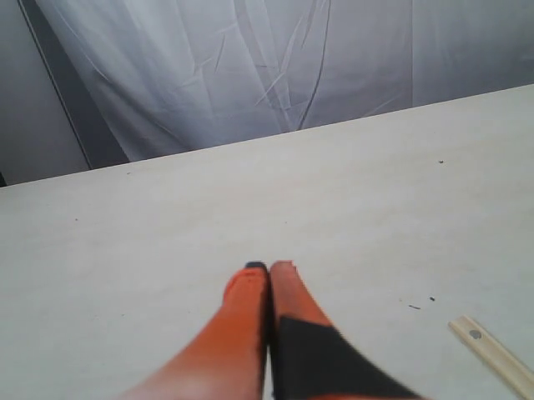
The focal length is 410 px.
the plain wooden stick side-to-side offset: right: 0.165 metres
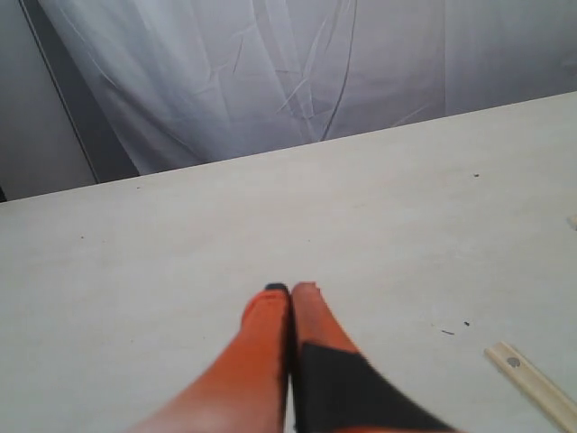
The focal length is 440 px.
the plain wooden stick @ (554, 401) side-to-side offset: right: 0.164 metres
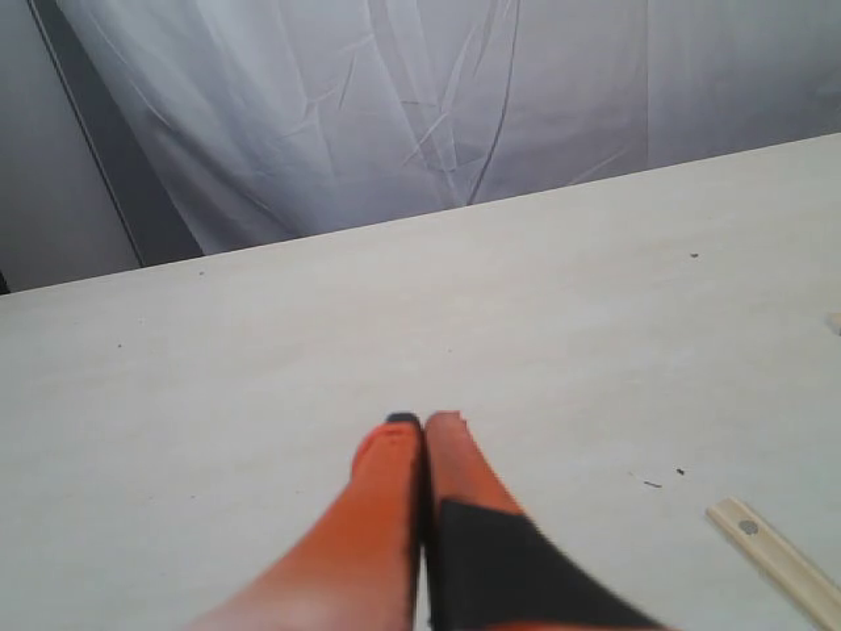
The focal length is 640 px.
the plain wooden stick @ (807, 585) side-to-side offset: right: 0.164 metres
